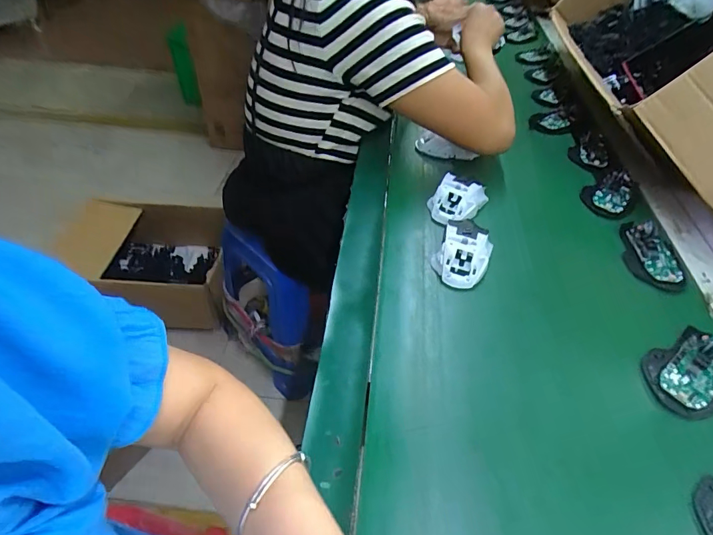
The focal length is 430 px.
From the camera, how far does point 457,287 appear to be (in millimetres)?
513

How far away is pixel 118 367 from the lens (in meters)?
0.233

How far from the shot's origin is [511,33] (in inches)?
42.81

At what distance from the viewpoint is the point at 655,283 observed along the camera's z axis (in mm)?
538

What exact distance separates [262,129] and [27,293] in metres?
0.564

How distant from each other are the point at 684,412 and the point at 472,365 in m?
0.207

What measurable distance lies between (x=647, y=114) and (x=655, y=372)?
1.202ft

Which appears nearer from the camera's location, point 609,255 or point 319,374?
point 319,374

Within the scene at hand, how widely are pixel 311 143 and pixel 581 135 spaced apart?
47.6 cm

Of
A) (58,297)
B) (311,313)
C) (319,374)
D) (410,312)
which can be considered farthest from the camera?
(311,313)

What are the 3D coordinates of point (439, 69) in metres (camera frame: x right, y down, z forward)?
(0.118, -0.281, 0.605)

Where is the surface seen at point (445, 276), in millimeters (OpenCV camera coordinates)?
(108, 11, 517)

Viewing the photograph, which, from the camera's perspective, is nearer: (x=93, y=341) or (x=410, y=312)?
(x=93, y=341)

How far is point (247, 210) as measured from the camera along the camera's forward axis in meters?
0.887

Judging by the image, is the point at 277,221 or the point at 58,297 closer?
the point at 58,297

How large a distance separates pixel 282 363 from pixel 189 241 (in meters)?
0.627

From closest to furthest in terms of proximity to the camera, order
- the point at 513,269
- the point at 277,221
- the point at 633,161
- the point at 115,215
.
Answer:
the point at 513,269 → the point at 633,161 → the point at 277,221 → the point at 115,215

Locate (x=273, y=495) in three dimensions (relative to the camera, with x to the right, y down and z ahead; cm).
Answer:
(-5.4, 14.8, 27.7)

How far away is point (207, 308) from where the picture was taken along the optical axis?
1.158 meters

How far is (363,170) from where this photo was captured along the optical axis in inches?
26.87

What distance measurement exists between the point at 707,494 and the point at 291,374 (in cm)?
85.0

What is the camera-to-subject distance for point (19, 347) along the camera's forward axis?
0.674 ft

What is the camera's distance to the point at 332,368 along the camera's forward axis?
1.414ft
